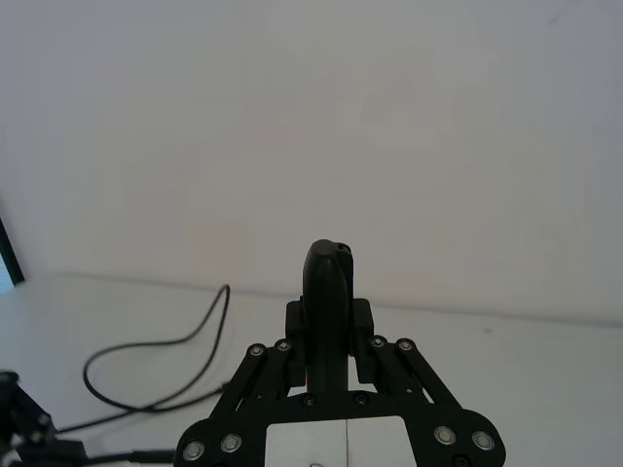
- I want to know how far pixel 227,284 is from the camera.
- 24.1 inches
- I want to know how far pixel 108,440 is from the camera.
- 14.1 inches
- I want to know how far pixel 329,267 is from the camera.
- 5.8 inches
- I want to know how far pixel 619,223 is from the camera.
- 18.0 inches
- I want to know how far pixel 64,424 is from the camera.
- 14.6 inches
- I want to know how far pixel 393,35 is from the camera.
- 16.7 inches
